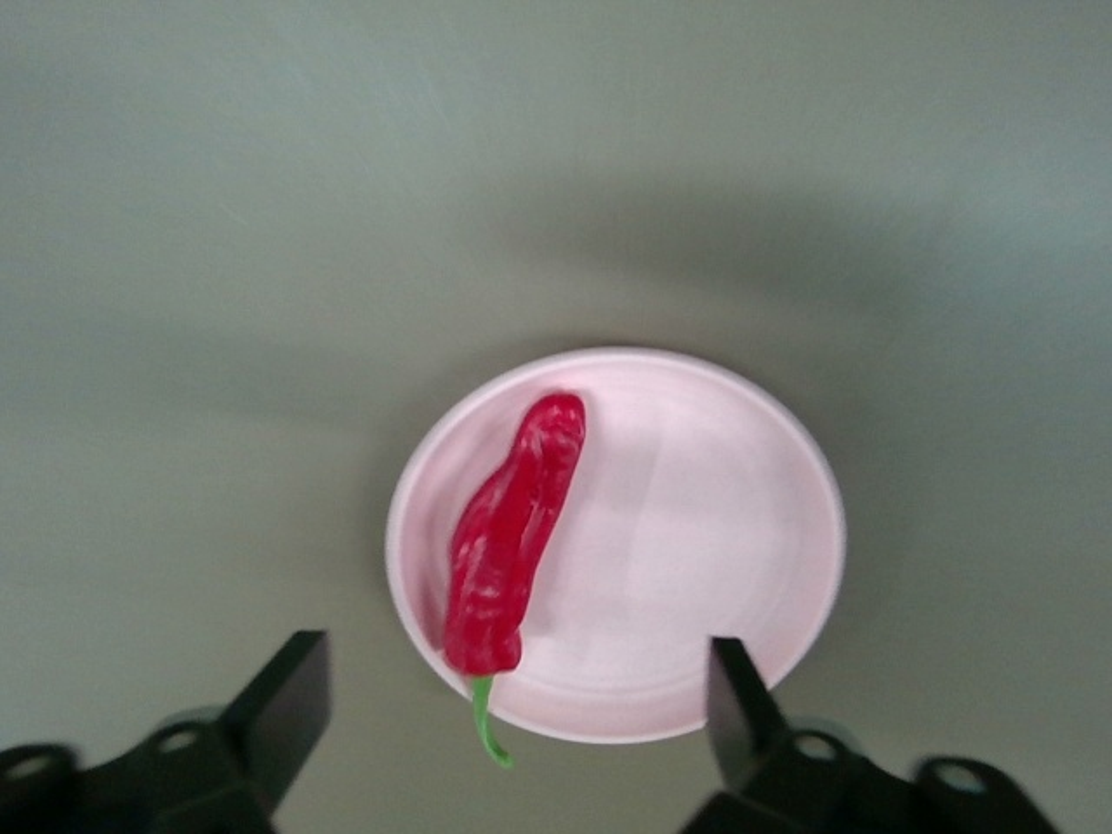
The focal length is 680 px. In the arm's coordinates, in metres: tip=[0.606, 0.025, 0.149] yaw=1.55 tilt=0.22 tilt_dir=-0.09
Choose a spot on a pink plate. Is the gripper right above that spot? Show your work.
Pink plate: pixel (701, 529)
Spot straight below the gripper: (540, 485)
Offset right in the picture ≈ 0.071 m
Offset up in the picture ≈ -0.031 m
Picture right, in the arm's axes = (cos(yaw), sin(yaw)) = (cos(1.55), sin(1.55)) = (0.021, 1.000)
Picture up, in the arm's axes = (-sin(yaw), cos(yaw)) = (-1.000, 0.021)
Move = offset right × picture right + offset up × picture up = 0.071 × (0.021, 1.000) + (-0.031) × (-1.000, 0.021) = (0.032, 0.070) m
Target = tip + move = (0.606, 0.025) + (0.032, 0.070) = (0.638, 0.095) m
Distance to move = √(0.032² + 0.070²) = 0.077 m
Lined up (within 0.02 m)? 0.077 ≥ 0.02, so no
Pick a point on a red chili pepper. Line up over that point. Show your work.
Red chili pepper: pixel (508, 520)
Spot straight below the gripper: (540, 485)
Offset right in the picture ≈ -0.014 m
Offset up in the picture ≈ -0.015 m
Picture right, in the arm's axes = (cos(yaw), sin(yaw)) = (cos(1.55), sin(1.55)) = (0.021, 1.000)
Picture up, in the arm's axes = (-sin(yaw), cos(yaw)) = (-1.000, 0.021)
Move = offset right × picture right + offset up × picture up = -0.014 × (0.021, 1.000) + (-0.015) × (-1.000, 0.021) = (0.015, -0.014) m
Target = tip + move = (0.606, 0.025) + (0.015, -0.014) = (0.621, 0.011) m
Distance to move = √(0.015² + (-0.014)²) = 0.021 m
Lined up before the move (within 0.02 m)? 0.021 ≥ 0.02, so no
